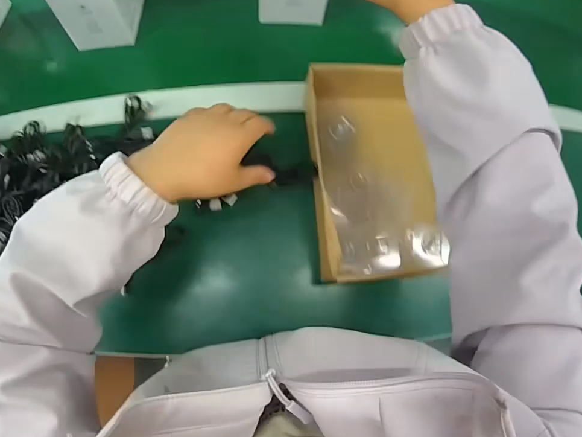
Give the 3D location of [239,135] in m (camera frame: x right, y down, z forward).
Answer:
(-0.044, -0.071, 0.311)

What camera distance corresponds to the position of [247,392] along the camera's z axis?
0.641ft

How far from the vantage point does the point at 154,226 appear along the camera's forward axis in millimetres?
254

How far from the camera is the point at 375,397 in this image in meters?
0.178

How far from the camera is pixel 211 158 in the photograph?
0.282m

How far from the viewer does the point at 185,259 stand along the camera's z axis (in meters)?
0.417

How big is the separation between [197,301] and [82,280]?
0.211 meters

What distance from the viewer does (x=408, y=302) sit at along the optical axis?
49.9 centimetres

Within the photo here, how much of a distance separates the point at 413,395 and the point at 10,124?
22.63 inches

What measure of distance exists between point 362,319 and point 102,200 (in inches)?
14.48

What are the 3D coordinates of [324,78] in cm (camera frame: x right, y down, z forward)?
(4.1, -15.7, 39.8)

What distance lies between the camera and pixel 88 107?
43.2 cm

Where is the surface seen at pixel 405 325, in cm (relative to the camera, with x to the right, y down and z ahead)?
(16.9, 15.1, 50.3)

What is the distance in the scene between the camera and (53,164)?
1.153ft

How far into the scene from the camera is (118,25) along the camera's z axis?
0.418 m
